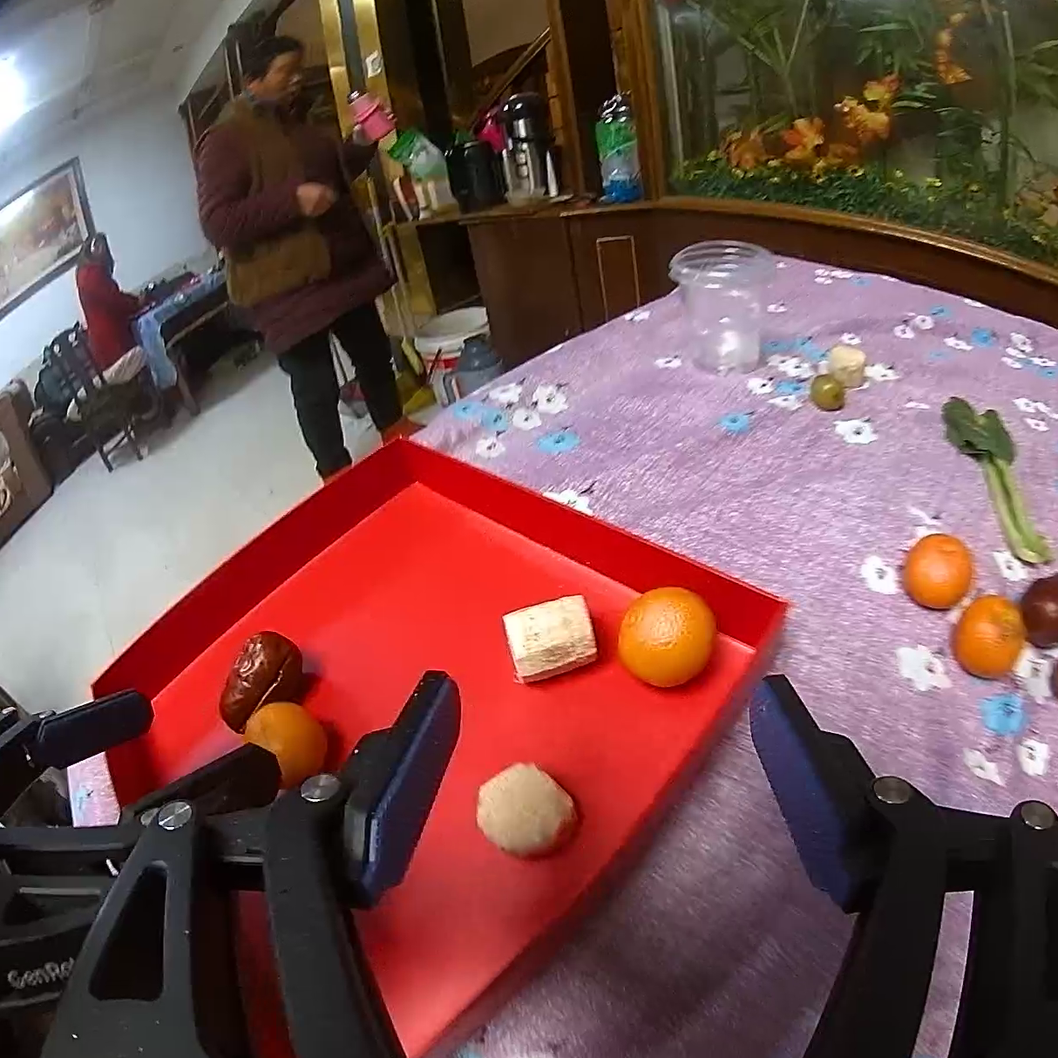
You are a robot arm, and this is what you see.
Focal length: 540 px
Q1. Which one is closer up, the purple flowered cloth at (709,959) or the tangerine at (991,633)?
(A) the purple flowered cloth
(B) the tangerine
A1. A

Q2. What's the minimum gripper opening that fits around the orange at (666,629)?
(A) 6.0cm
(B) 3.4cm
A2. B

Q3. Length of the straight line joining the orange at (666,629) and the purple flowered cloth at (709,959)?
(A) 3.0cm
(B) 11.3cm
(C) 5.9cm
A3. B

